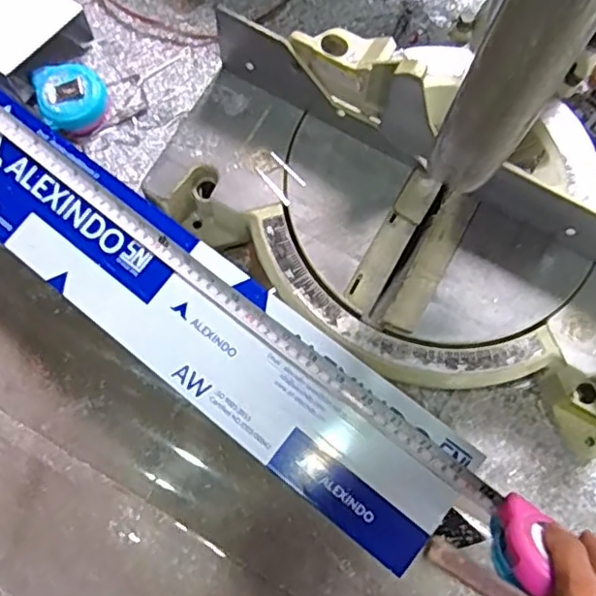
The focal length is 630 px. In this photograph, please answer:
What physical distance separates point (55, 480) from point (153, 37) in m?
0.45

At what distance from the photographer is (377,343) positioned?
50.7 cm

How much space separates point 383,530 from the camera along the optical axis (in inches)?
16.95

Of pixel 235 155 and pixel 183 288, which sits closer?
pixel 183 288

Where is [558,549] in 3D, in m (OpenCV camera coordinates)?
(0.151, 0.146, 0.362)

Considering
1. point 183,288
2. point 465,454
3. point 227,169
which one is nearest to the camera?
point 465,454

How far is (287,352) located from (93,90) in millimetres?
336

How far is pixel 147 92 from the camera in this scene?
639mm

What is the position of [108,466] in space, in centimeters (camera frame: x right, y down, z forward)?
(-16.3, 14.5, 54.5)

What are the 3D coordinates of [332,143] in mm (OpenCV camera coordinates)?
(31, -136, 555)

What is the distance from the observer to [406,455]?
438mm

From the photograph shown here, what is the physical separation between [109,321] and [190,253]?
0.269 feet

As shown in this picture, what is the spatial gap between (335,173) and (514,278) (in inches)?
6.90

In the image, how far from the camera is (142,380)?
563 millimetres

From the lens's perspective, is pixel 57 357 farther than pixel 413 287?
Yes

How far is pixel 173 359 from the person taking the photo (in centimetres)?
48.0

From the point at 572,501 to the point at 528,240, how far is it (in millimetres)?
230

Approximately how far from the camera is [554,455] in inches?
21.88

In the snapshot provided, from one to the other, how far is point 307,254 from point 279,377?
114 mm

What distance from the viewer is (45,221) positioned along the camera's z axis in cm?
52.4

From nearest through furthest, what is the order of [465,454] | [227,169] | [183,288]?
[465,454], [183,288], [227,169]

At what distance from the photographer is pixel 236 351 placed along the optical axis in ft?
1.56
